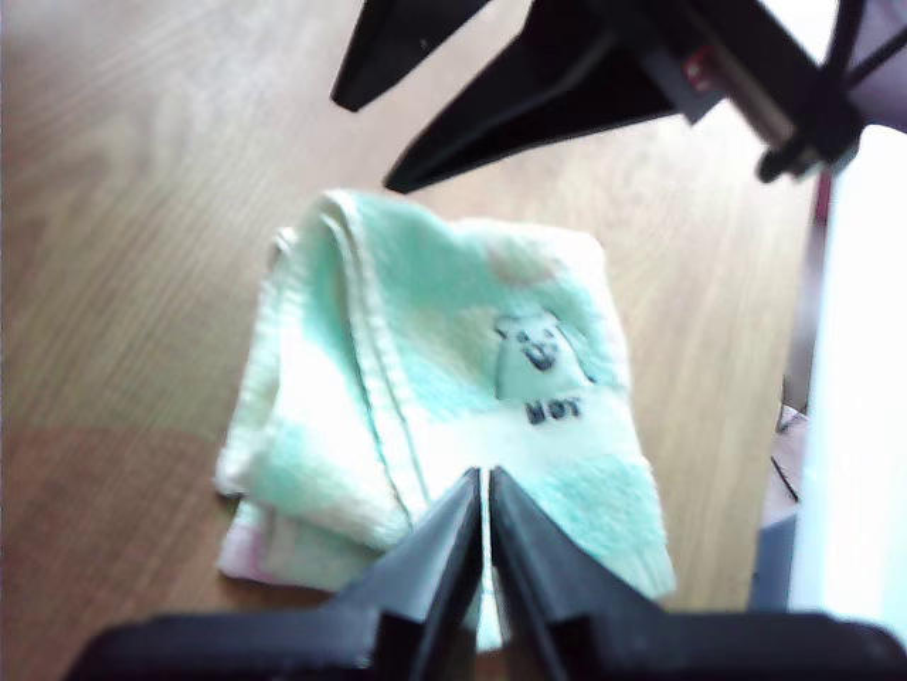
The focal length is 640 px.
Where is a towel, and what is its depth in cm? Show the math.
Pixel: (427, 348)
Opposite edges: (242, 388), (628, 396)
Span in the image = √((628 - 242)² + (396 - 388)²) = 386 px
True span ≈ 12.1 cm
Depth = focal length · true span / span in the image = 640 · 12.1 / 386 = 20.1 cm
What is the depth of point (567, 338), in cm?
21.0
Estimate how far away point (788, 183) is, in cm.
35.2
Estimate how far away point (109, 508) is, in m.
0.183
